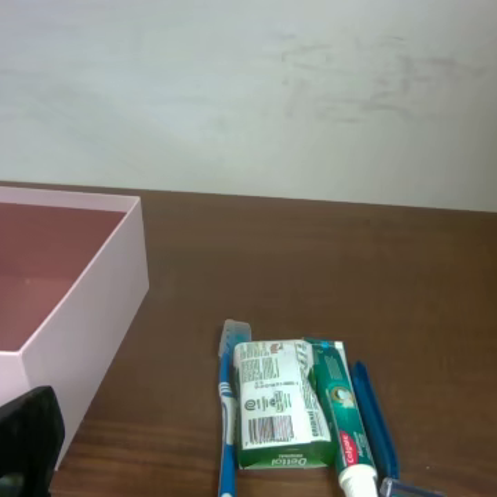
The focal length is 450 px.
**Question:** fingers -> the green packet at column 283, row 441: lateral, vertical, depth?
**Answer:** Right by 3 mm, down by 132 mm, forward by 111 mm.

